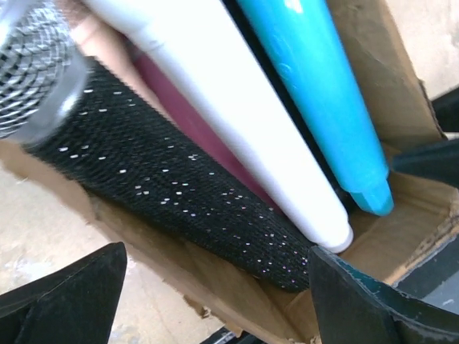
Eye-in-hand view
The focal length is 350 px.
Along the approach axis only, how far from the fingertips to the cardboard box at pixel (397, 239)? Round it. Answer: 4 centimetres.
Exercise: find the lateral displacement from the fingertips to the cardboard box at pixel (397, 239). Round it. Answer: Right: 11 centimetres.
